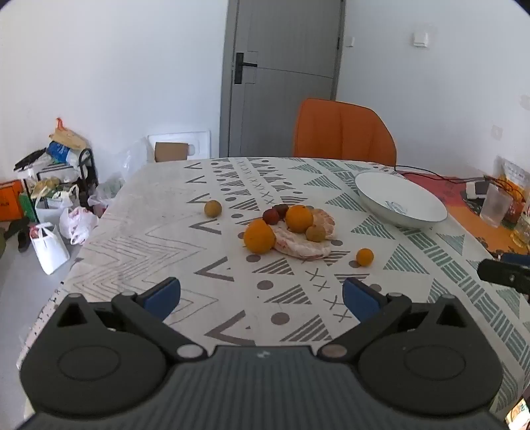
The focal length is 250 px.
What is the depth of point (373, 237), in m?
0.357
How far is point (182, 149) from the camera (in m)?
1.633
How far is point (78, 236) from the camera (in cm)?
118.2
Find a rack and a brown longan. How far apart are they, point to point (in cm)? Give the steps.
Rack: at (56, 185), depth: about 128.1 cm
Brown longan: at (315, 232), depth: about 32.8 cm
Gap in the image plane: about 155.8 cm
Depth gap = 128.1 - 32.8 = 95.3 cm
Distance = sqrt(gap in the image plane^2 + depth gap^2) = sqrt(155.8^2 + 95.3^2) = 182.6 cm
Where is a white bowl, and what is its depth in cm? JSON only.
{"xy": [399, 199], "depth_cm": 47.2}
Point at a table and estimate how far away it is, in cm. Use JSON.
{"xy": [166, 232], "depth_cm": 32.6}
